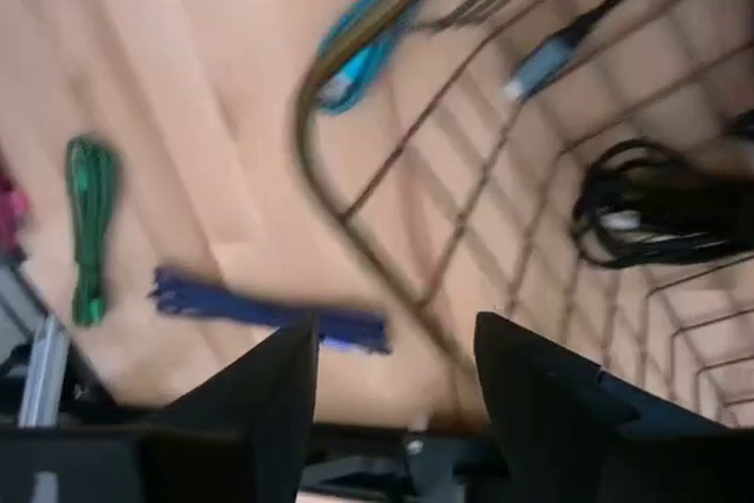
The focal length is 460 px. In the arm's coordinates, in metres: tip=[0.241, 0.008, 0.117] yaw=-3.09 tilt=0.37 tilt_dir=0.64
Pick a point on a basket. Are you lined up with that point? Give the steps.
Basket: at (697, 331)
Spot straight below the gripper: (466, 150)
Gap right in the image ≈ 0.125 m
Gap up in the image ≈ -0.083 m
Image right, in the arm's axes = (cos(yaw), sin(yaw)) = (cos(-3.09), sin(-3.09)) = (-0.999, -0.052)
Image up, in the arm's axes = (-sin(yaw), cos(yaw)) = (0.052, -0.999)
Move = gap right × image right + gap up × image up = 0.125 × (-0.999, -0.052) + (-0.083) × (0.052, -0.999) = (-0.129, 0.076) m
Target = tip + move = (0.241, 0.008) + (-0.129, 0.076) = (0.112, 0.084) m
Length of the move = √((-0.129)² + 0.076²) = 0.150 m
Lined up (within 0.02 m)? 0.150 ≥ 0.02, so no
